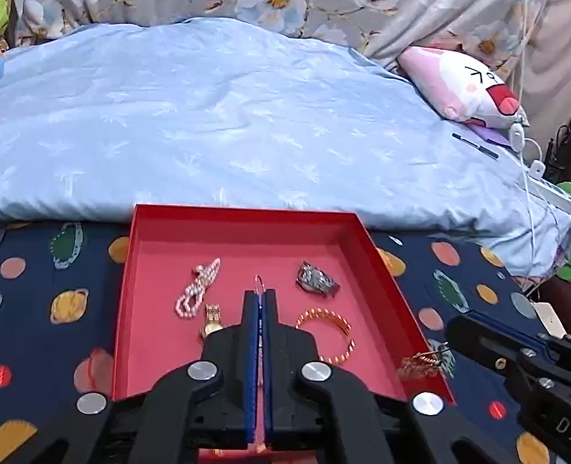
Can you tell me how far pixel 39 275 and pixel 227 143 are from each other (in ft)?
1.00

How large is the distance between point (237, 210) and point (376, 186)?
0.23 meters

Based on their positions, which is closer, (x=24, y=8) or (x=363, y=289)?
(x=363, y=289)

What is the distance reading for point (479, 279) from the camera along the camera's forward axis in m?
0.45

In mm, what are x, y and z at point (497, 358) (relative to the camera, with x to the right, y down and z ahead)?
(97, 59, 137)

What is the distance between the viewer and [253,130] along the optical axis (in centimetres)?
53.8

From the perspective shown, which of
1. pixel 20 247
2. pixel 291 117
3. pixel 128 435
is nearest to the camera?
pixel 128 435

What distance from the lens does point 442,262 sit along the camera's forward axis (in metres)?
0.45

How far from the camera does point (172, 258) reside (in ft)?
1.16

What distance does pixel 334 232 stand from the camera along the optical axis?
0.41 metres

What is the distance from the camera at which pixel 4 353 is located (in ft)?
0.72

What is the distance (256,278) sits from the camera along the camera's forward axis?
0.36 m

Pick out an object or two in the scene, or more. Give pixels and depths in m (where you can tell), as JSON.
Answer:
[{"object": "pearl bracelet", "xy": [197, 288]}, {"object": "gold-brown earring", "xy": [423, 362], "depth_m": 0.274}, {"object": "pale blue duvet", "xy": [202, 132], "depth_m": 0.499}, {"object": "pink plush pillow", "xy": [464, 91], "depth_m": 0.892}, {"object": "red tray", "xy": [370, 271], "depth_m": 0.367}, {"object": "dark brooch", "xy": [316, 281], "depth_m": 0.359}]

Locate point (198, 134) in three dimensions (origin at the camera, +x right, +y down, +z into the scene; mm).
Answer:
(-124, -139, 490)

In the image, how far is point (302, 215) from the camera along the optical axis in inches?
15.25

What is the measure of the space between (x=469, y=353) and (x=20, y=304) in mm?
351

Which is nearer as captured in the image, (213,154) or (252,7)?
(213,154)

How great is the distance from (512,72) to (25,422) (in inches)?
59.89
